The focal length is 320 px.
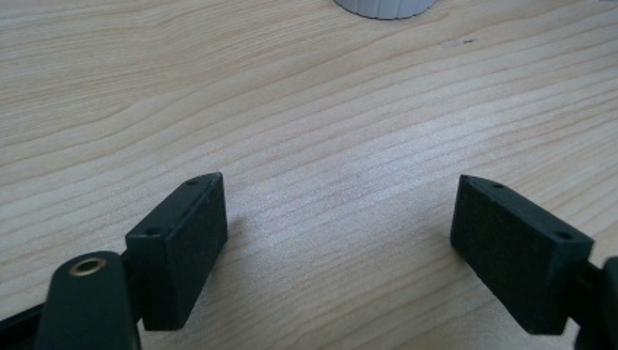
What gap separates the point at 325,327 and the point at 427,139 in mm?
82

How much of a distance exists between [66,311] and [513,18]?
0.22 metres

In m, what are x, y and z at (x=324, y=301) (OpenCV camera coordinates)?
(0.004, 0.037, 0.094)

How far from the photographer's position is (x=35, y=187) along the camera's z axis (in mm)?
113

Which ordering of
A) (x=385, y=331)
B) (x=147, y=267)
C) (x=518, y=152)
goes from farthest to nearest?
(x=518, y=152) → (x=385, y=331) → (x=147, y=267)

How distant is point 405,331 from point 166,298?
65 millimetres

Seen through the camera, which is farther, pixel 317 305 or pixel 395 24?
pixel 395 24

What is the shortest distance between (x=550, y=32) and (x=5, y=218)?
0.825ft

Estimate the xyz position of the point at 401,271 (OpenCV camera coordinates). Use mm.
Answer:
(29, 30, 99)

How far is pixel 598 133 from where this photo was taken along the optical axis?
0.423 ft

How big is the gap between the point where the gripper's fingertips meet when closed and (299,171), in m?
0.02

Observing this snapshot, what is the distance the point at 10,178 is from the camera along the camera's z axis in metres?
0.11

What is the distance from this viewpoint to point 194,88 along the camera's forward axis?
0.14 m

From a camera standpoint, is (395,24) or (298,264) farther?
(395,24)

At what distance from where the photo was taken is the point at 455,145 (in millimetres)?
127

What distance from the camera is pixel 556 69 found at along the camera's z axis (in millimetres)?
150

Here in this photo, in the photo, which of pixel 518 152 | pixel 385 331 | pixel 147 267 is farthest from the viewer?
pixel 518 152

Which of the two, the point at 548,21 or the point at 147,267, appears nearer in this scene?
the point at 147,267

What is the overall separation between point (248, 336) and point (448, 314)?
0.06m

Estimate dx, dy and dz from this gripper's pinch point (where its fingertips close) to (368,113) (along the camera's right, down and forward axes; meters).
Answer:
(0.016, -0.034, 0.022)

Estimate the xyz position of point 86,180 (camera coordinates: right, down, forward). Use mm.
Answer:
(-82, 2, 116)

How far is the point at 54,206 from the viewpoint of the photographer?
0.11 meters

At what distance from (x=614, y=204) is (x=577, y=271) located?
6.4cm

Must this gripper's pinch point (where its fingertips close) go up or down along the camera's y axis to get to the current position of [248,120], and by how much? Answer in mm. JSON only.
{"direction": "up", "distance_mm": 31}

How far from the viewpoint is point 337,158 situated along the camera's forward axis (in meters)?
0.12

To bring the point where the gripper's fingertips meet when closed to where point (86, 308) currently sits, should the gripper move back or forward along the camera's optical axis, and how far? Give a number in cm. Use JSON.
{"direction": "back", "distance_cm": 6.6}

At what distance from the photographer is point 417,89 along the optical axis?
0.466 ft
